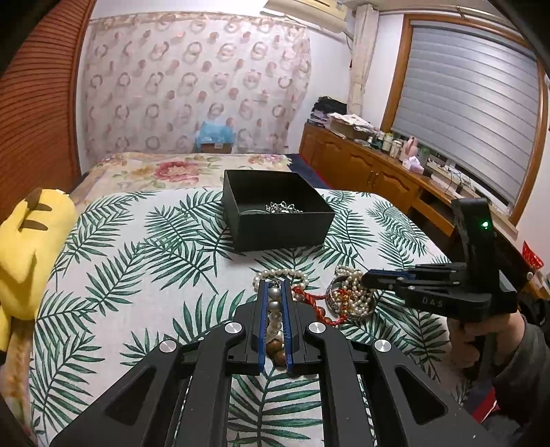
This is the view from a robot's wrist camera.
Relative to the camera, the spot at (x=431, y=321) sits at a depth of 21.4cm.
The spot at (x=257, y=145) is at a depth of 211.7cm.
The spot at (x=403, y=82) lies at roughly 136.4cm from the camera.
